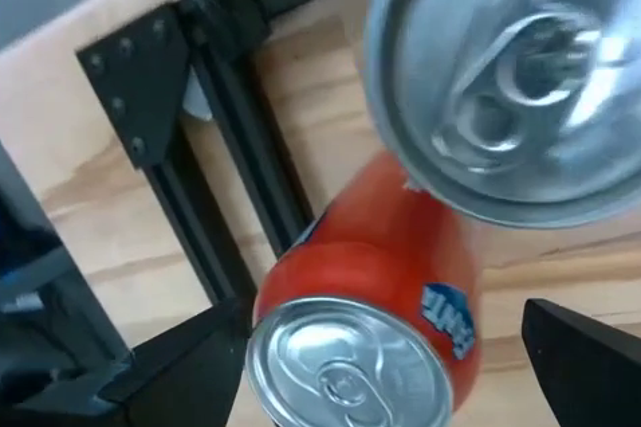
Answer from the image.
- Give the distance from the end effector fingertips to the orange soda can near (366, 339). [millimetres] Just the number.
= 11
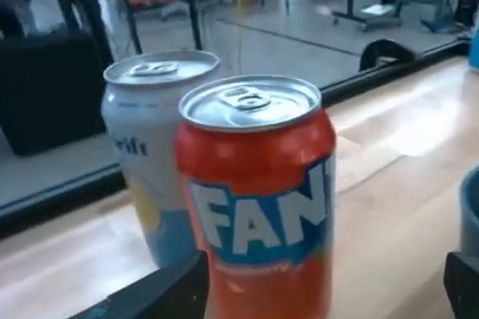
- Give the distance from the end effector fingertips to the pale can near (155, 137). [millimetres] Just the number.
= 113
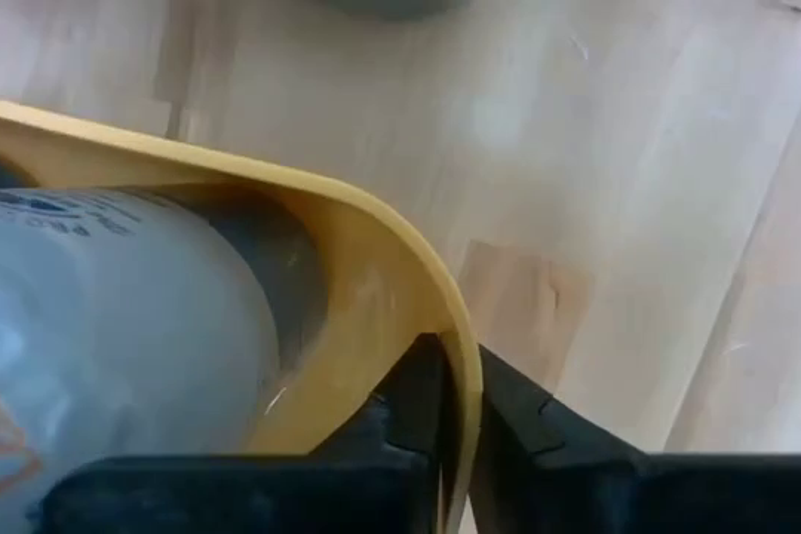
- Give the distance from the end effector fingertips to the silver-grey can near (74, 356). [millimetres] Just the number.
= 71
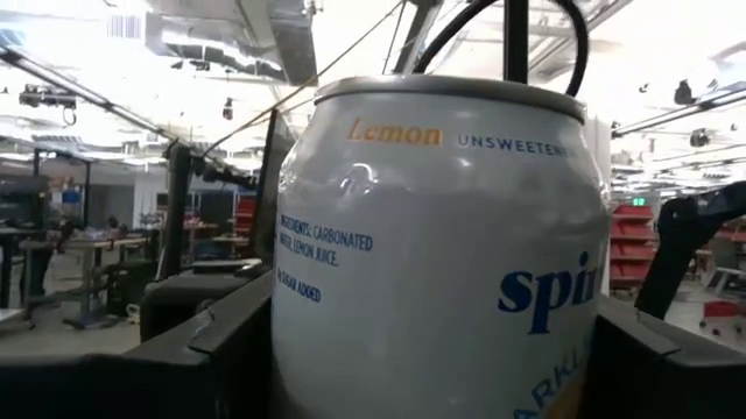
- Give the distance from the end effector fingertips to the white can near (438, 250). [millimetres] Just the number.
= 56
